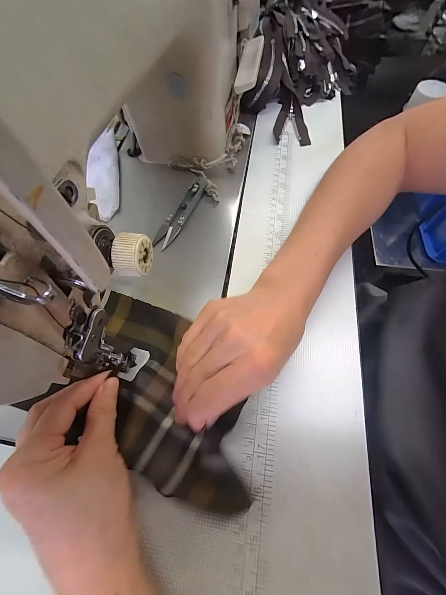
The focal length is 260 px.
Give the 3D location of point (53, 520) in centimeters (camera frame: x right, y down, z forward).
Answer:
(-8.6, 11.3, 13.1)

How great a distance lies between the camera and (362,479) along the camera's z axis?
0.574 feet

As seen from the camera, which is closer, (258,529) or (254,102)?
(258,529)

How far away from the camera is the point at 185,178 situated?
32.2cm

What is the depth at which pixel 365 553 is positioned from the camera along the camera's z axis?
159 millimetres

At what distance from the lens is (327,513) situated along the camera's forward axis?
0.560 ft

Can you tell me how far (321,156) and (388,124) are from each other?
3.68 inches

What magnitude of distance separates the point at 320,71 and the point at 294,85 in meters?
0.042

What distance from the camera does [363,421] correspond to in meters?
0.192

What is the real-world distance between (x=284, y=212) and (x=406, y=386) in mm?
210

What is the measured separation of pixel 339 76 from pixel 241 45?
0.164 metres

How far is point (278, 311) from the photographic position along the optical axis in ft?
0.578

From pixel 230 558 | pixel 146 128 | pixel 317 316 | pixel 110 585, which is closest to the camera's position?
pixel 110 585

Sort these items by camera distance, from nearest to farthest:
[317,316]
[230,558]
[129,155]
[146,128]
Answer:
1. [230,558]
2. [317,316]
3. [146,128]
4. [129,155]

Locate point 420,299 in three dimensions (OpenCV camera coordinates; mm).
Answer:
(187, 2, 243)

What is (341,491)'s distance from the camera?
17.4 centimetres

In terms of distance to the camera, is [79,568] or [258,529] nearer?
[79,568]

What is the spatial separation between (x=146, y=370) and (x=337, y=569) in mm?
179

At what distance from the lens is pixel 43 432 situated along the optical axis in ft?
0.497

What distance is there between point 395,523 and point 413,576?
5.0 centimetres

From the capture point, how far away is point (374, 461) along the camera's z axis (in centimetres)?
29.3

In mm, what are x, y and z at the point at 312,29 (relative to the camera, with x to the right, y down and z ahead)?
(134, -402, 386)

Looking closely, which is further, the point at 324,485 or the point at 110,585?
the point at 324,485
